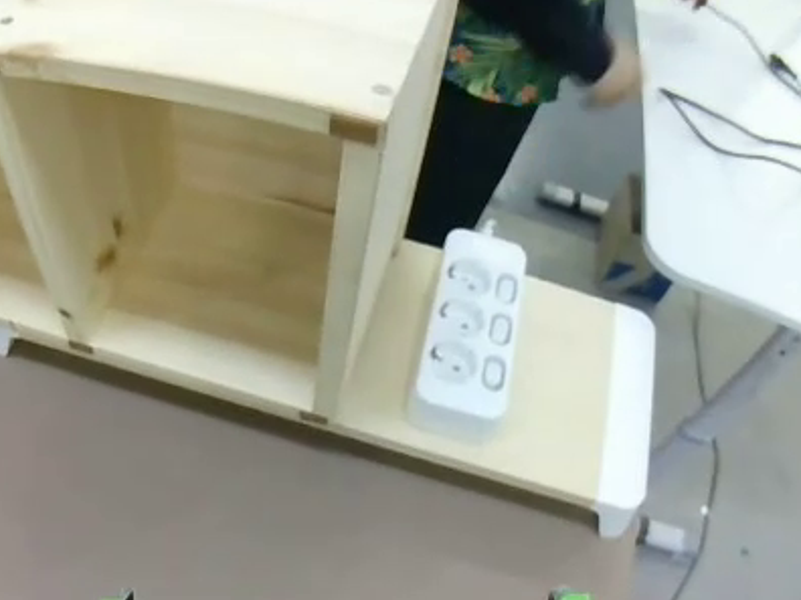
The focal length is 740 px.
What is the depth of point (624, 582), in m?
0.551
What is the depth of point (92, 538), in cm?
53.8
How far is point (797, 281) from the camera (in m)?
0.759
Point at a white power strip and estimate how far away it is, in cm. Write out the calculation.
Position in the image: (460, 394)
Endpoints: (428, 325), (515, 345)
Span in the image = √((515 − 428)² + (345 − 325)²) = 89 px
Actual span ≈ 6.8 cm
Distance from the camera = focal length × actual span ÷ span in the image = 740 × 6.8 ÷ 89 = 56.5 cm
